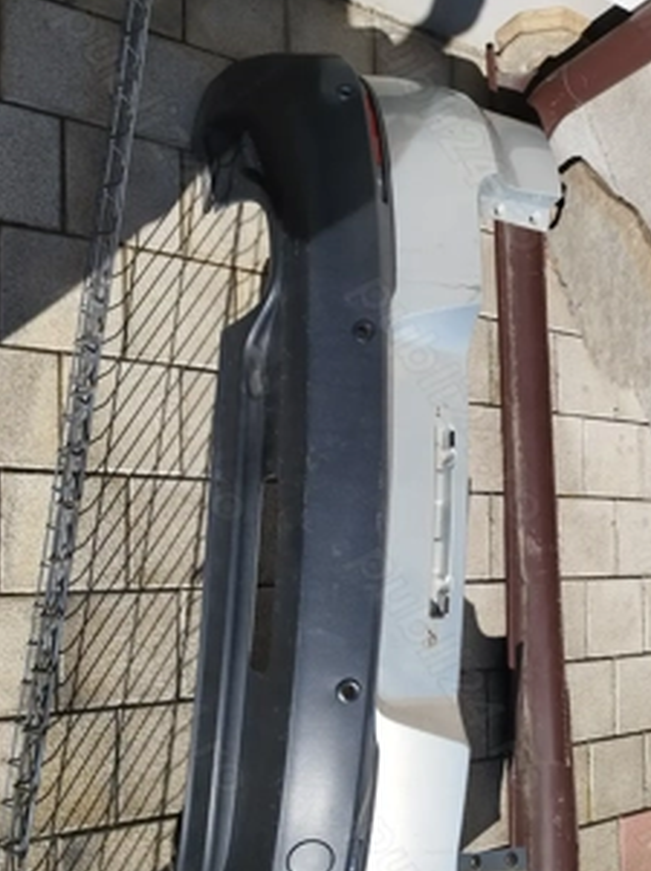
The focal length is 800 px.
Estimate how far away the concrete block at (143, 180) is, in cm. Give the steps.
Edge pixels: (64, 179), (180, 179)
True span ≈ 20.8 cm
Span in the image = 180 − 64 = 116 px
Distance from the camera = focal length × true span / span in the image = 800 × 20.8 / 116 = 143.4 cm
